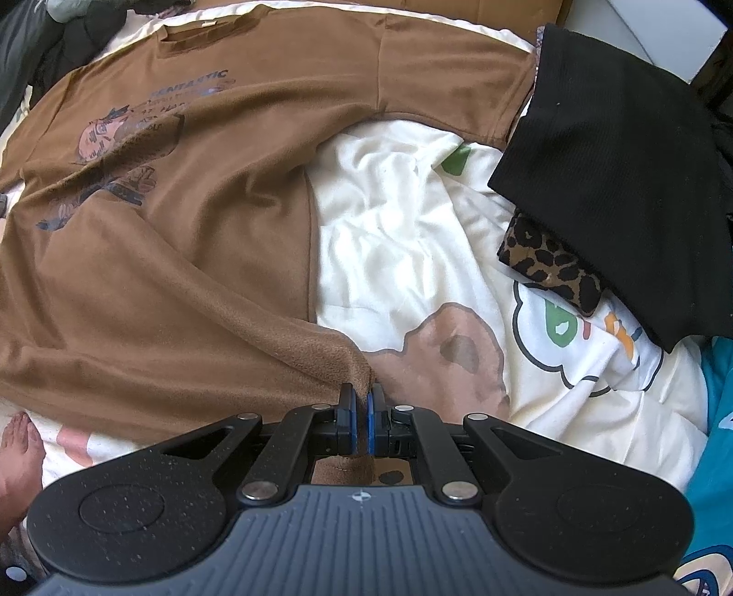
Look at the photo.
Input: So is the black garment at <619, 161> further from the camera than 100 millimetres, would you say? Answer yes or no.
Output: Yes
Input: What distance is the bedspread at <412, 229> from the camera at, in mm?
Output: Roughly 257 millimetres from the viewpoint.
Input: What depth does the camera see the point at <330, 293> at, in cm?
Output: Maybe 24.7 centimetres.
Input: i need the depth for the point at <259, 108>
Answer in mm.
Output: Somewhere near 280 millimetres.
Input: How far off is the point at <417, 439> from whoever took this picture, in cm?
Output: Around 8.3 centimetres.
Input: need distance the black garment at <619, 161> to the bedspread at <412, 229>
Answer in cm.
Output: Roughly 18.0 centimetres in a straight line.
